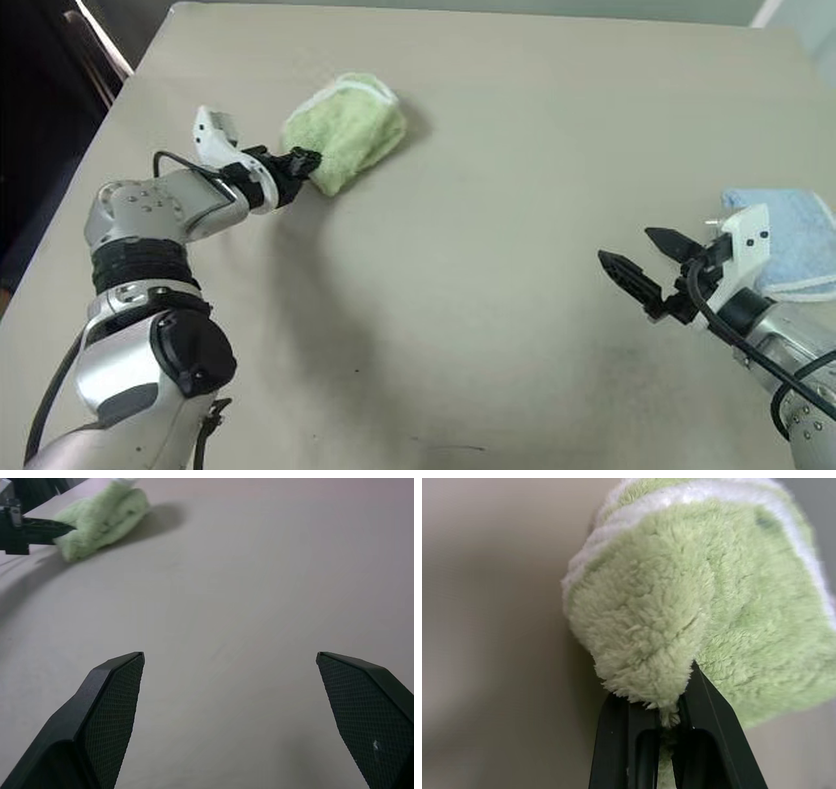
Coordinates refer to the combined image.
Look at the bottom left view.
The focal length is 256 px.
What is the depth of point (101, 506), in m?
0.327
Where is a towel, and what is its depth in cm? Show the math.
Pixel: (102, 518)
Endpoints: (56, 545), (144, 492)
Size in pixels = sqrt((144 - 56)^2 + (545 - 492)^2) = 103 px
True size: about 14.1 cm
Distance from the camera = focal length * true size / size in pixels = 256 * 14.1 / 103 = 35.0 cm
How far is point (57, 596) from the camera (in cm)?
30.1
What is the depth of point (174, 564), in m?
0.287
